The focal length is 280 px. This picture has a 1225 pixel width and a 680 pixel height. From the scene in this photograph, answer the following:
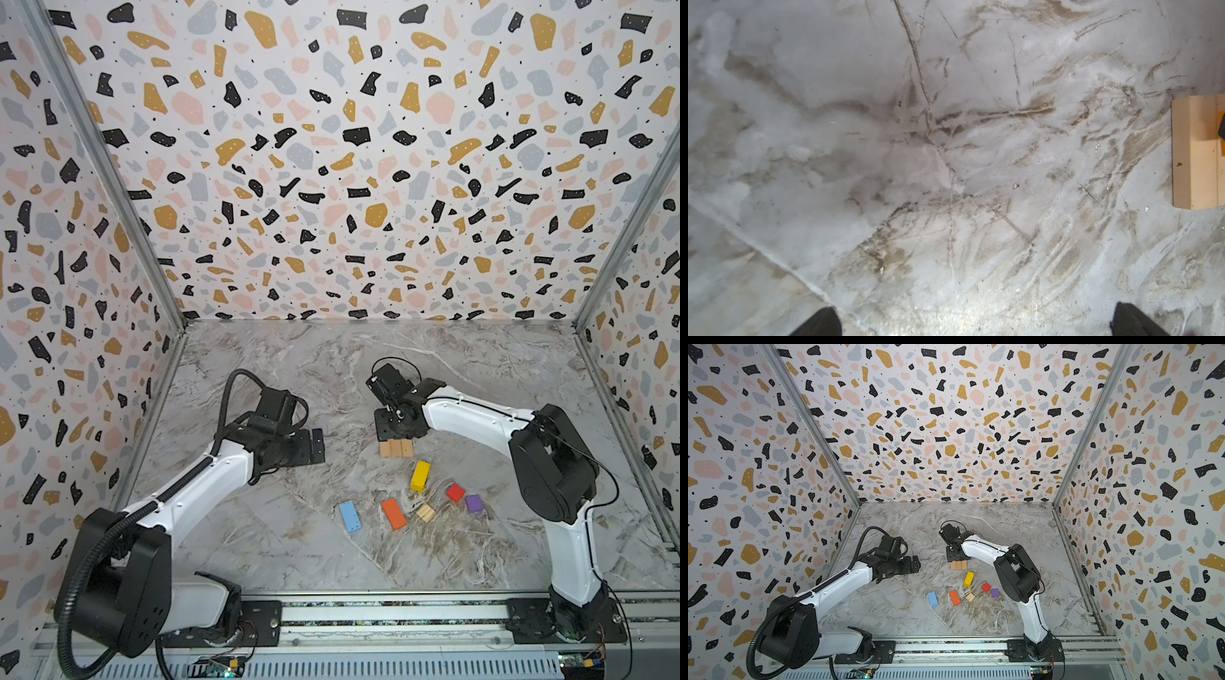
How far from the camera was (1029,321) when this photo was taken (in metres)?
0.18

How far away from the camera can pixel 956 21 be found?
0.553 feet

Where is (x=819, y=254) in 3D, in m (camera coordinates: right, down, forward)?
(-0.074, 0.044, 0.161)

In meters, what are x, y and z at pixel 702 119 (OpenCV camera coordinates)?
(-0.126, -0.023, 0.150)

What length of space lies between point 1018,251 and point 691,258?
0.17 metres

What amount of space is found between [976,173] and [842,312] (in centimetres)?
10.5

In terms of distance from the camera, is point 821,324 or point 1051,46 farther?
point 1051,46

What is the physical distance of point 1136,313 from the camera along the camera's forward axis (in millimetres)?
82

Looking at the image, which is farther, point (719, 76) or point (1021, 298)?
point (1021, 298)

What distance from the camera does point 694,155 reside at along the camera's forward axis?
0.493ft

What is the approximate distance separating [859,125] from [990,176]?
8.1 cm

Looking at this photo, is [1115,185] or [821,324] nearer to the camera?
[821,324]

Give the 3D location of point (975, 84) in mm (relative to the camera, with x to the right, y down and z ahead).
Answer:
(12, -48, 171)

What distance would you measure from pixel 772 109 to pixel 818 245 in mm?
71

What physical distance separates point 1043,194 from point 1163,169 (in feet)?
0.32

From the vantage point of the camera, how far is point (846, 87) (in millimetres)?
160

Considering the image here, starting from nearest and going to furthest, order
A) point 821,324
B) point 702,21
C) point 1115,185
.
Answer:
point 821,324
point 702,21
point 1115,185

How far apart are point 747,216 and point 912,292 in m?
0.09

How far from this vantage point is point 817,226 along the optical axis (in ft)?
0.53

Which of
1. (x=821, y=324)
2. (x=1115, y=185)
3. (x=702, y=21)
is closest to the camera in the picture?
(x=821, y=324)

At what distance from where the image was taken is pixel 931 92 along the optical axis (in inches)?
6.60

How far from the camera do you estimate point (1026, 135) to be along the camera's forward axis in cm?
17.8

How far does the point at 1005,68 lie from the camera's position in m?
0.17
